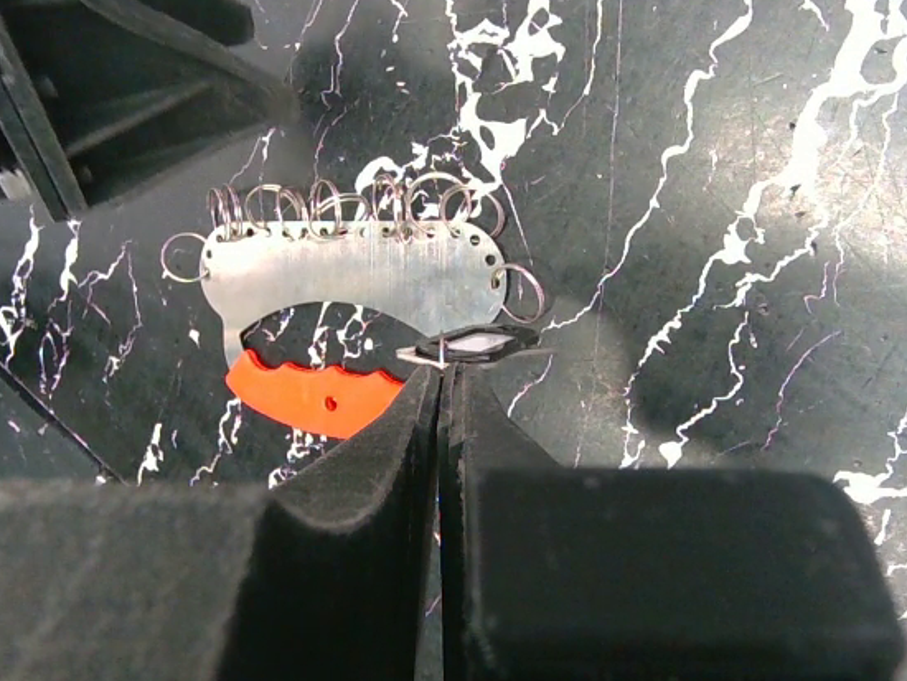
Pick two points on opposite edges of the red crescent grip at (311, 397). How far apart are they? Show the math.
True span ≈ 2.8 cm
Edge pixels: (306, 431), (316, 369)
Apparent span = √((316 - 306)² + (431 - 369)²) = 63 px
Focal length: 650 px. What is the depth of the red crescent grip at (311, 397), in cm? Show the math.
Distance from the camera = focal length · true span / apparent span = 650 · 2.8 / 63 = 28.9 cm
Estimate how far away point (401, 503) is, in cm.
8.1
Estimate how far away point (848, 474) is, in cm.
19.3
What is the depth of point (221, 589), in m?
0.032
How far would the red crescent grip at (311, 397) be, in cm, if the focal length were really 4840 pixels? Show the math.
Distance from the camera = focal length · true span / apparent span = 4840 · 2.8 / 63 = 215.1 cm
